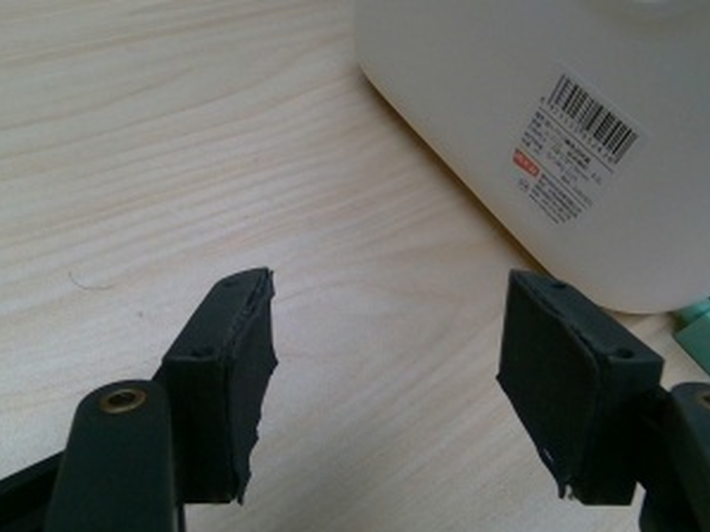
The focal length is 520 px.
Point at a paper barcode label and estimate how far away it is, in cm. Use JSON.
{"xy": [578, 141], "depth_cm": 13.0}
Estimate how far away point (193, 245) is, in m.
0.163
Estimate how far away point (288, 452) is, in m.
0.131
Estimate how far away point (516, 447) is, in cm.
13.9
